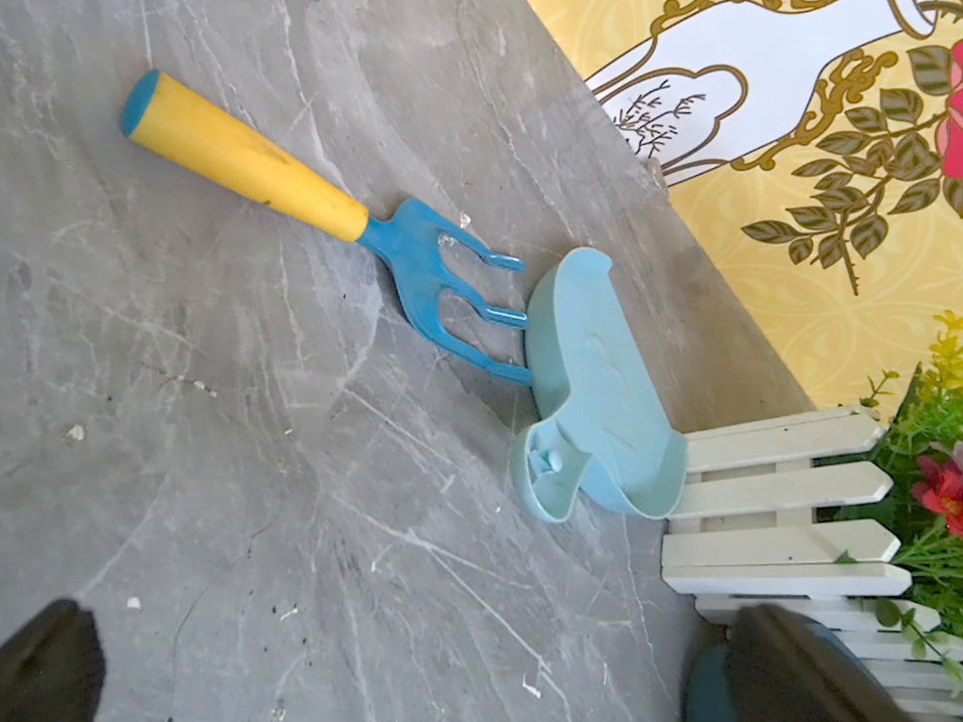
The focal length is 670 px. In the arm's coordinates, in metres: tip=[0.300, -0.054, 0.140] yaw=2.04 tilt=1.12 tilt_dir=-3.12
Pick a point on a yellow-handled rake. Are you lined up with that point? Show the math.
Yellow-handled rake: pixel (170, 121)
Going straight down, the gripper lands at: (81, 635)
Gap right in the picture ≈ -0.009 m (measured in the arm's xy plane; from this camera angle, the point appears right of the landing spot)
Gap up in the picture ≈ 0.149 m
Picture right, in the arm's axes = (cos(yaw), sin(yaw)) = (cos(2.04), sin(2.04)) = (-0.452, 0.892)
Picture up, in the arm's axes = (-sin(yaw), cos(yaw)) = (-0.892, -0.452)
Move = gap right · picture right + gap up · picture up = -0.009 · (-0.452, 0.892) + 0.149 · (-0.892, -0.452) = (-0.129, -0.075) m
Target = tip + move = (0.300, -0.054) + (-0.129, -0.075) = (0.171, -0.129) m
Distance to move = √((-0.129)² + (-0.075)²) = 0.149 m
Lined up (within 0.02 m)? 0.149 ≥ 0.02, so no
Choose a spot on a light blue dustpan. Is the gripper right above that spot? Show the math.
Light blue dustpan: pixel (593, 369)
Going straight down, the gripper lands at: (81, 635)
Gap right in the picture ≈ 0.270 m
Gap up in the picture ≈ 0.131 m
Picture right, in the arm's axes = (cos(yaw), sin(yaw)) = (cos(2.04), sin(2.04)) = (-0.452, 0.892)
Picture up, in the arm's axes = (-sin(yaw), cos(yaw)) = (-0.892, -0.452)
Move = gap right · picture right + gap up · picture up = 0.270 · (-0.452, 0.892) + 0.131 · (-0.892, -0.452) = (-0.239, 0.182) m
Target = tip + move = (0.300, -0.054) + (-0.239, 0.182) = (0.061, 0.128) m
Distance to move = √((-0.239)² + 0.182²) = 0.300 m
Lined up (within 0.02 m)? 0.300 ≥ 0.02, so no
